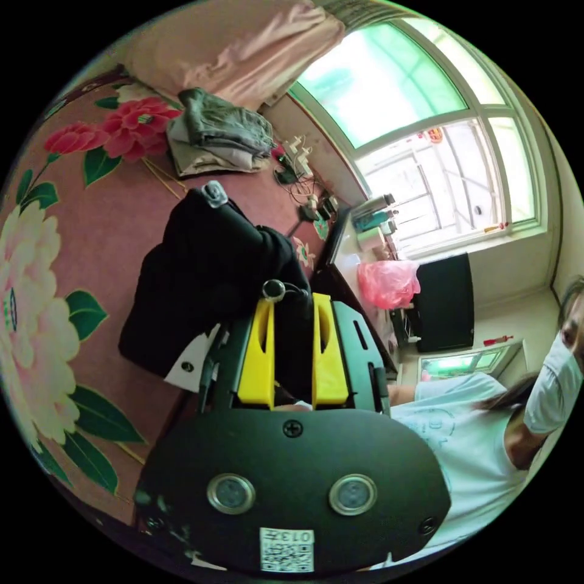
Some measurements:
(1) Checking: how far is the spot at pixel column 256, row 184 from my camera right now? Report lengths in inches. Answer in JSON.
Solution: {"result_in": 31.2}
(2) Checking: how far is the spot at pixel column 261, row 168 from my camera right now? Report lengths in inches. Answer in JSON.
Solution: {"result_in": 29.7}
(3) Checking: how far is the spot at pixel column 302, row 436 from my camera right now? Report lengths in inches. Answer in JSON.
Solution: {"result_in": 1.7}
(4) Checking: how far is the spot at pixel column 336, row 210 from my camera right now? Report lengths in inches. Answer in JSON.
Solution: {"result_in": 49.9}
(5) Checking: how far is the spot at pixel column 399, row 318 from my camera right now? Report lengths in inches. Answer in JSON.
Solution: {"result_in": 66.9}
(6) Checking: how far is the spot at pixel column 166, row 405 from my camera right now? Report lengths in inches. Answer in JSON.
Solution: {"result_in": 13.8}
(7) Work out how far the spot at pixel column 166, row 405 is from the spot at pixel column 256, row 184. Report lengths in inches. Answer in JSON.
Solution: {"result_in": 40.6}
(8) What's the camera's distance to the spot at pixel column 301, row 212? Report lengths in inches. Answer in JSON.
Solution: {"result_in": 40.7}
